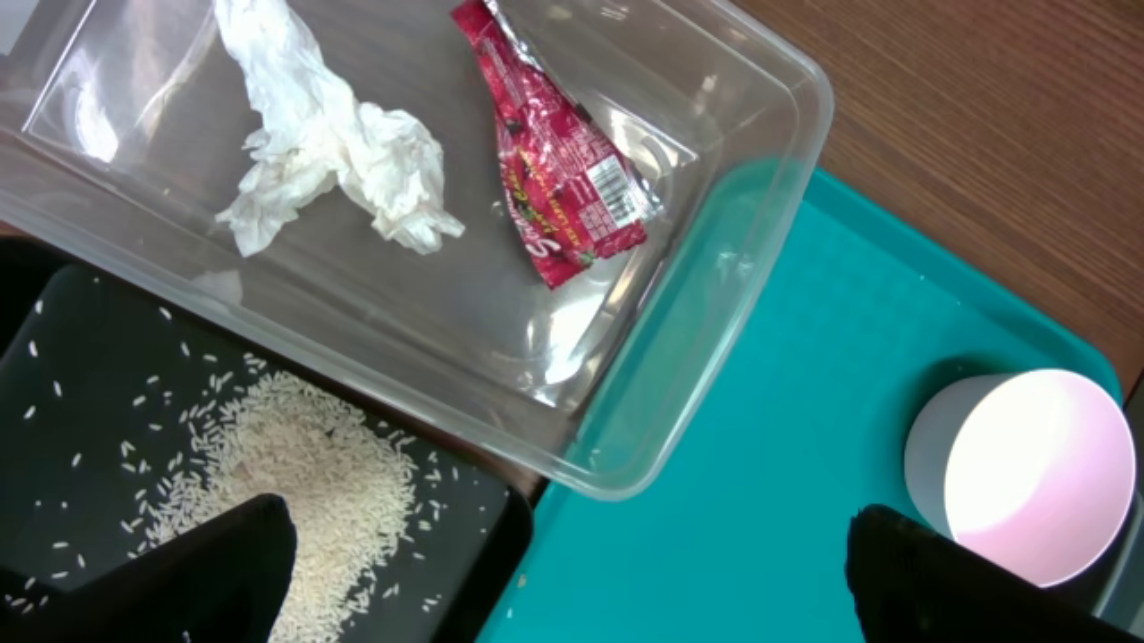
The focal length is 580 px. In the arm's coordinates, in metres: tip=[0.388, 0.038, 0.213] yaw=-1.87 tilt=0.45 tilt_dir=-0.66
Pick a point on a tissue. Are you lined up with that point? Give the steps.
Tissue: pixel (331, 141)
Going straight down, the gripper lands at: (501, 370)
Gap right in the image ≈ -0.075 m
Gap up in the image ≈ 0.103 m
Image right, in the arm's axes = (cos(yaw), sin(yaw)) = (cos(-1.87), sin(-1.87)) = (-0.295, -0.956)
Image up, in the arm's axes = (-sin(yaw), cos(yaw)) = (0.956, -0.295)
Move = gap right × image right + gap up × image up = -0.075 × (-0.295, -0.956) + 0.103 × (0.956, -0.295) = (0.121, 0.041) m
New position = tip + move = (0.388, 0.038) + (0.121, 0.041) = (0.509, 0.079) m
Length of the move = √(0.121² + 0.041²) = 0.128 m
Lined up (within 0.02 m)? 0.128 ≥ 0.02, so no
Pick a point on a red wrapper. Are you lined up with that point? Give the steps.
Red wrapper: pixel (578, 199)
Going straight down, the gripper lands at: (501, 370)
Gap right in the image ≈ 0.035 m
Gap up in the image ≈ 0.087 m
Image right, in the arm's axes = (cos(yaw), sin(yaw)) = (cos(-1.87), sin(-1.87)) = (-0.295, -0.956)
Image up, in the arm's axes = (-sin(yaw), cos(yaw)) = (0.956, -0.295)
Move = gap right × image right + gap up × image up = 0.035 × (-0.295, -0.956) + 0.087 × (0.956, -0.295) = (0.073, -0.059) m
New position = tip + move = (0.388, 0.038) + (0.073, -0.059) = (0.461, -0.021) m
Length of the move = √(0.073² + (-0.059)²) = 0.094 m
Lined up (within 0.02 m)? 0.094 ≥ 0.02, so no
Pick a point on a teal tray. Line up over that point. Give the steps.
Teal tray: pixel (701, 561)
Going straight down, the gripper lands at: (501, 370)
Gap right in the image ≈ 0.116 m
Gap up in the image ≈ -0.113 m
Image right, in the arm's axes = (cos(yaw), sin(yaw)) = (cos(-1.87), sin(-1.87)) = (-0.295, -0.956)
Image up, in the arm's axes = (-sin(yaw), cos(yaw)) = (0.956, -0.295)
Move = gap right × image right + gap up × image up = 0.116 × (-0.295, -0.956) + (-0.113) × (0.956, -0.295) = (-0.142, -0.078) m
New position = tip + move = (0.388, 0.038) + (-0.142, -0.078) = (0.246, -0.040) m
Length of the move = √((-0.142)² + (-0.078)²) = 0.162 m
Lined up before moving (within 0.02 m)? 0.162 ≥ 0.02, so no
